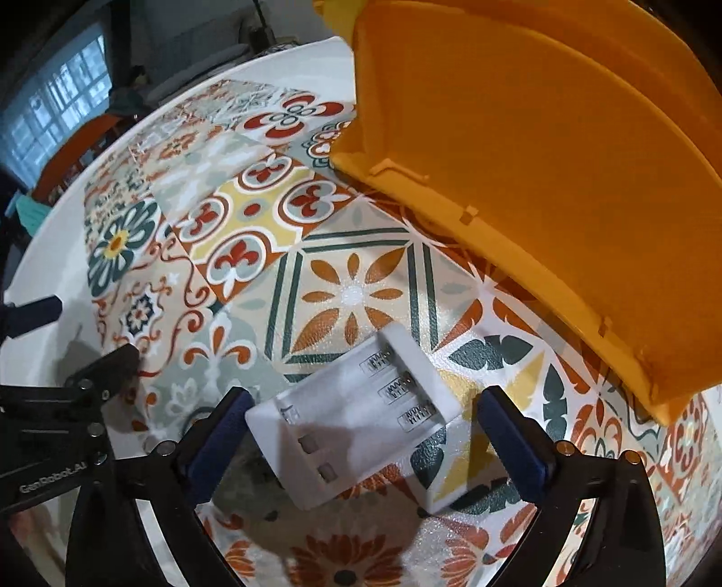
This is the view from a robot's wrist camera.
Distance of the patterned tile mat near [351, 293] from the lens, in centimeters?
Around 13.4 cm
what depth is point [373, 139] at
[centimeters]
Around 13.0 cm
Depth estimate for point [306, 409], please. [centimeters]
Around 10.7 cm
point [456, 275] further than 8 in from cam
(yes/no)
No
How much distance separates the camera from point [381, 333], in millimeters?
Around 112 mm
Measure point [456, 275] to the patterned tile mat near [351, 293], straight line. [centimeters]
Around 5.4 cm
